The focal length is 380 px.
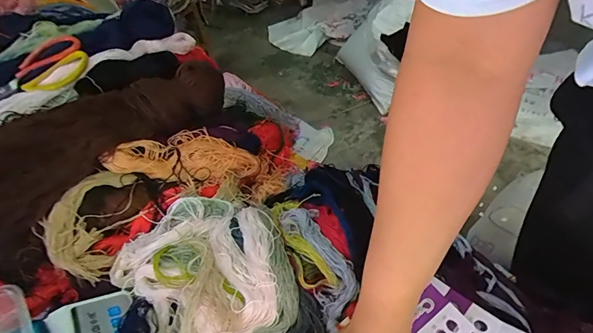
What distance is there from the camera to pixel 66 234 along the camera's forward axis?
1.559ft

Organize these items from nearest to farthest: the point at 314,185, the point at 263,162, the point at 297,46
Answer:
1. the point at 314,185
2. the point at 263,162
3. the point at 297,46

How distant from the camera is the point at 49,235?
480 millimetres

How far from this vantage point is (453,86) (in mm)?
269

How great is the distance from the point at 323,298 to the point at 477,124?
9.32 inches

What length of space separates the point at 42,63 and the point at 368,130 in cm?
120.6

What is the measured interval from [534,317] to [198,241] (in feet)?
1.224

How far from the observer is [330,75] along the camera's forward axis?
1839mm

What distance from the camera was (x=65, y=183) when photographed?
48.7 cm

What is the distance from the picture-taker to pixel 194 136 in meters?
0.555

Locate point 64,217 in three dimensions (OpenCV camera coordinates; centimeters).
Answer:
(-29.5, 6.5, 48.1)

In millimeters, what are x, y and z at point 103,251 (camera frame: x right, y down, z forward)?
(-251, 110, 493)

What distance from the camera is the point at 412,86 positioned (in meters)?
0.280

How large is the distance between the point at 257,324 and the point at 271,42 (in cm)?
183.7

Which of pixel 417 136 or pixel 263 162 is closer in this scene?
pixel 417 136

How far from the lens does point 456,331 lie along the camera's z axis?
1.186 feet

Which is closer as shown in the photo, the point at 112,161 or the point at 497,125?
the point at 497,125

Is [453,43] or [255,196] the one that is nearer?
[453,43]

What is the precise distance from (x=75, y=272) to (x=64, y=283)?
0.042m

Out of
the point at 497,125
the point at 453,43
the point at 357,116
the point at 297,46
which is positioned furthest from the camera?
the point at 297,46

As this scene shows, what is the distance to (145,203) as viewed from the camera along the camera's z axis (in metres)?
0.509

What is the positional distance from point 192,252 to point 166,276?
0.127 ft

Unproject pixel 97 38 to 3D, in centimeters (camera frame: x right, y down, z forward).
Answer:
(-30.3, -19.5, 57.6)
